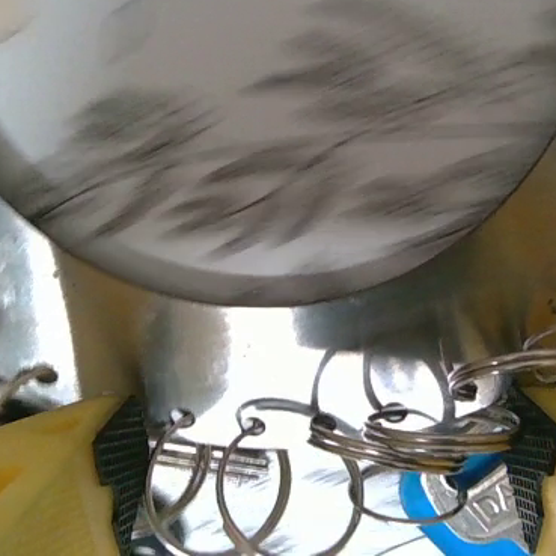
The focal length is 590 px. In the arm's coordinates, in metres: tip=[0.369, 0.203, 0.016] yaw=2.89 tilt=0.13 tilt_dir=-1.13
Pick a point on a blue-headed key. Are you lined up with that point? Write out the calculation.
Blue-headed key: pixel (431, 529)
Spot straight below the gripper: (325, 412)
Offset right in the image ≈ 0.018 m
Offset up in the image ≈ -0.026 m
Image right, in the arm's axes = (cos(yaw), sin(yaw)) = (cos(2.89), sin(2.89)) = (-0.969, 0.249)
Image up, in the arm's axes = (-sin(yaw), cos(yaw)) = (-0.249, -0.969)
Move = offset right × image right + offset up × image up = 0.018 × (-0.969, 0.249) + (-0.026) × (-0.249, -0.969) = (-0.011, 0.030) m
Goal = tip + move = (0.369, 0.203) + (-0.011, 0.030) = (0.358, 0.233) m
Length of the move = √((-0.011)² + 0.030²) = 0.032 m
Lined up (within 0.02 m)? 0.032 ≥ 0.02, so no
